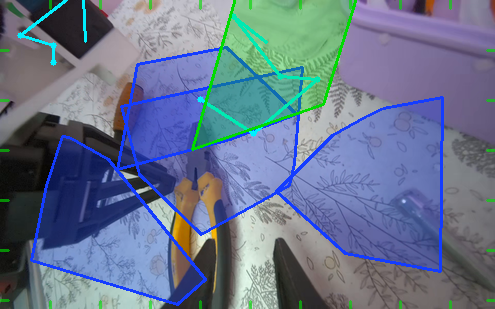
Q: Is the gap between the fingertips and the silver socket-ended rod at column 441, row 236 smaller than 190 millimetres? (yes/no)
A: yes
